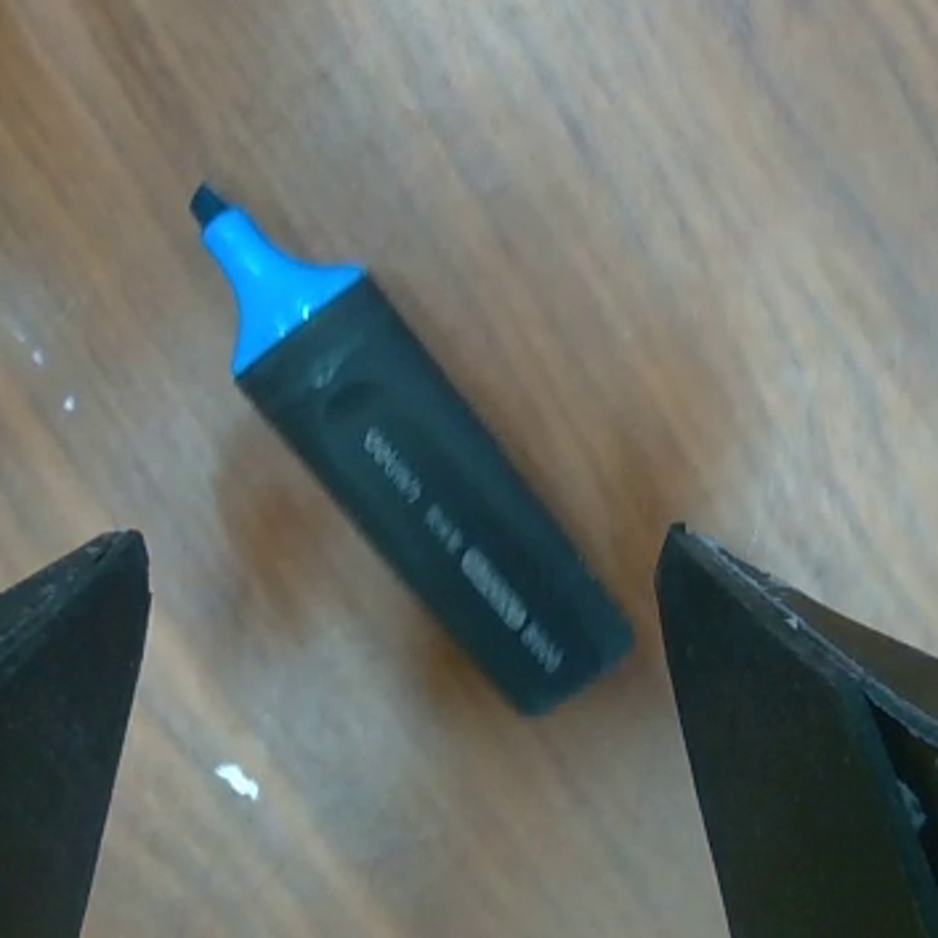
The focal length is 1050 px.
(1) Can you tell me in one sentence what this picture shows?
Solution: An uncapped highlighter with a dark body and a blue neck lies on a wood-grain surface, with two dark gripper fingers at the lower edges of the view.
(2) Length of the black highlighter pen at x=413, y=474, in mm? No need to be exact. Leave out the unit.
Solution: 100
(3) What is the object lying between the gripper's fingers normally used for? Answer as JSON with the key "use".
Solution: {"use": "marking or highlighting text"}
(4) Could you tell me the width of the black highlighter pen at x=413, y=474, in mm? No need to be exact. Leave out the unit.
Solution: 26
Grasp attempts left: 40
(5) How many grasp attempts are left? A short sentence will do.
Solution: There are 40 grasp attempts left.
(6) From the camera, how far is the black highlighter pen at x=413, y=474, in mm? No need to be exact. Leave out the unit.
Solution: 161
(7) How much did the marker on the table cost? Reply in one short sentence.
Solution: I can't tell its price from the photo.
